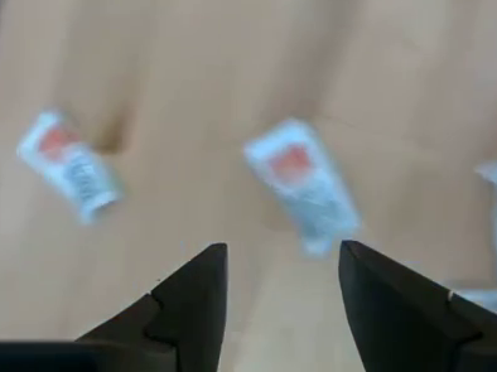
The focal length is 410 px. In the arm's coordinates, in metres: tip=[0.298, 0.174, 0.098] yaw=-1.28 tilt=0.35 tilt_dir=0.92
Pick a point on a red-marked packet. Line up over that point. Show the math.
Red-marked packet: pixel (303, 186)
Spot straight below the gripper: (304, 209)
Error right in the image ≈ -0.001 m
Error up in the image ≈ 0.012 m
Image right, in the arm's axes = (cos(yaw), sin(yaw)) = (cos(-1.28), sin(-1.28)) = (0.287, -0.958)
Image up, in the arm's axes = (-sin(yaw), cos(yaw)) = (0.958, 0.287)
Move = error right · image right + error up · image up = -0.001 · (0.287, -0.958) + 0.012 · (0.958, 0.287) = (0.011, 0.004) m
Goal = tip + move = (0.298, 0.174) + (0.011, 0.004) = (0.309, 0.178) m
Distance to move = √(0.011² + 0.004²) = 0.012 m
Lined up before moving (within 0.02 m)? 0.012 < 0.02, so yes
